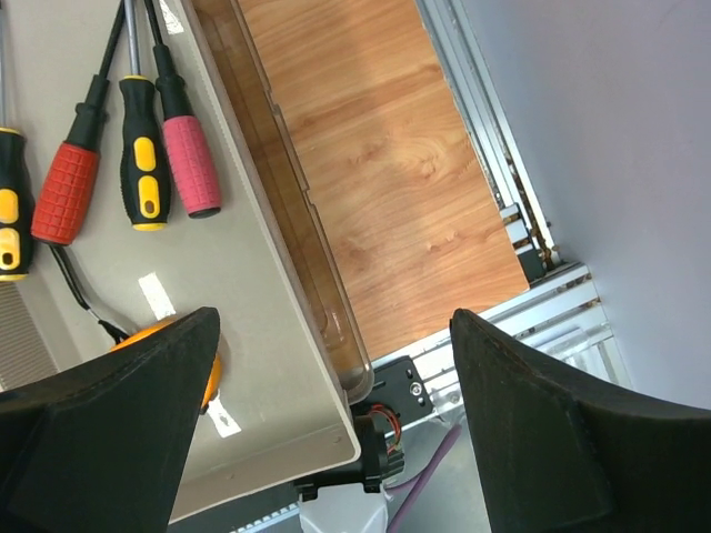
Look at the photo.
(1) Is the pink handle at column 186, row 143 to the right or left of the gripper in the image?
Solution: left
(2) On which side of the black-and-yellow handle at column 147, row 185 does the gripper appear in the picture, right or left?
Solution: right
